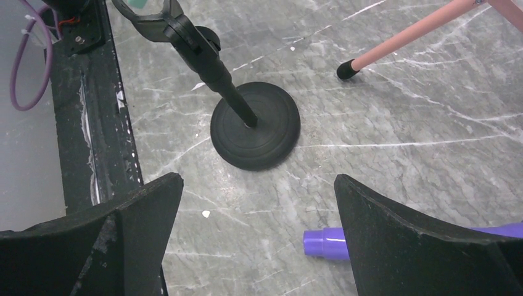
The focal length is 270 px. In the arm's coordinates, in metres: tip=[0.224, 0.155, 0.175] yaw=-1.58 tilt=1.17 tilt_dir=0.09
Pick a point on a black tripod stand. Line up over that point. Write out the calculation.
Black tripod stand: at (255, 120)
Where the gripper would land: (293, 204)
Offset right in the image ≈ -0.041 m
Offset up in the image ≈ 0.097 m
Image right, in the arm's axes = (cos(yaw), sin(yaw)) = (cos(-1.58), sin(-1.58)) = (-0.009, -1.000)
Image up, in the arm's axes = (-sin(yaw), cos(yaw)) = (1.000, -0.009)
Move = offset right × image right + offset up × image up = -0.041 × (-0.009, -1.000) + 0.097 × (1.000, -0.009) = (0.097, 0.040) m
Goal = tip + move = (0.224, 0.155) + (0.097, 0.040) = (0.321, 0.195) m
Distance to move = √(0.097² + 0.040²) = 0.105 m
Lined up to begin with (within 0.02 m)? 0.105 ≥ 0.02, so no
